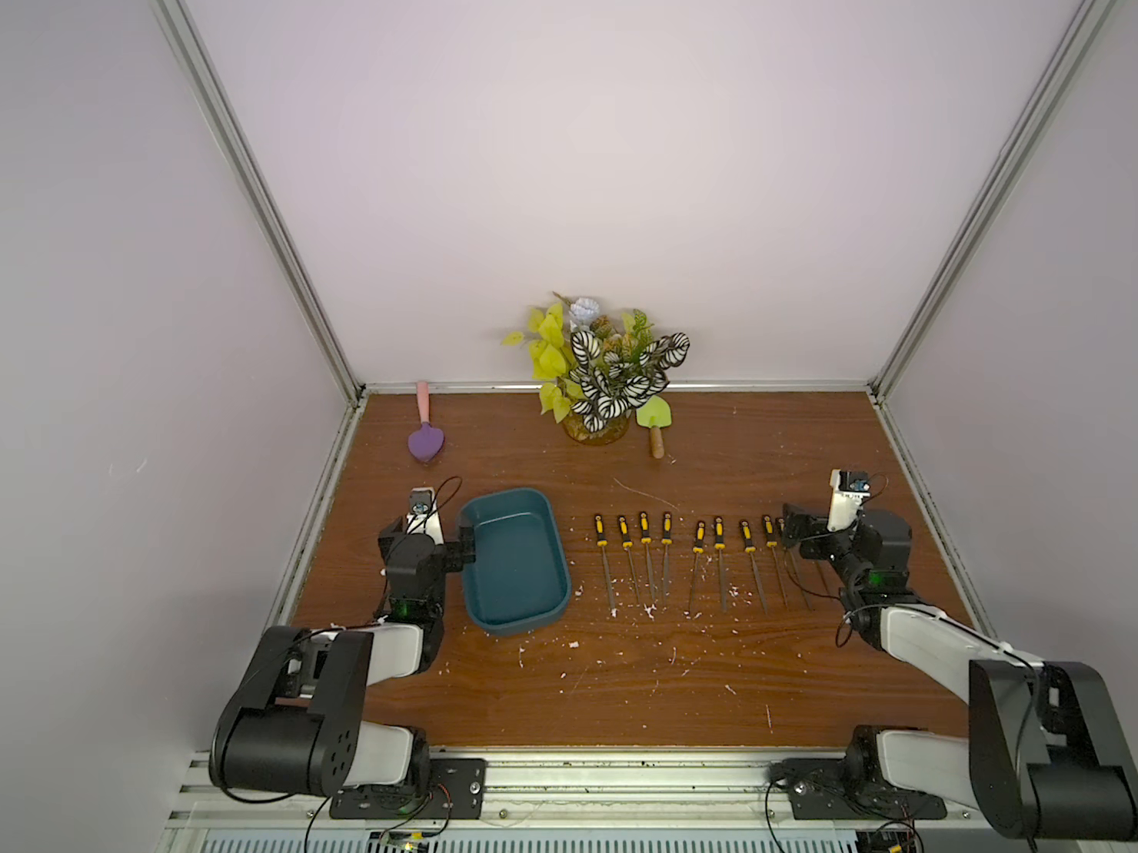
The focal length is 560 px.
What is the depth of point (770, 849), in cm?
71.2
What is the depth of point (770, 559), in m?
0.971
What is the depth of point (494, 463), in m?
1.124
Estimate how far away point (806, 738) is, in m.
0.790
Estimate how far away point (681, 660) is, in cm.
86.0
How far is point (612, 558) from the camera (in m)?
0.976
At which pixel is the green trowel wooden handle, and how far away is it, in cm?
(657, 415), 119.3 cm
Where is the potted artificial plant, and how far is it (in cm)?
(592, 370), 90.1 cm
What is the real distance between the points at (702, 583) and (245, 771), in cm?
69.3
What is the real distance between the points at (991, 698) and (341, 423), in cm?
121.6
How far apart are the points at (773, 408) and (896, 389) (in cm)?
28.8
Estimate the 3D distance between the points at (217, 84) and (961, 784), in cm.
123.2
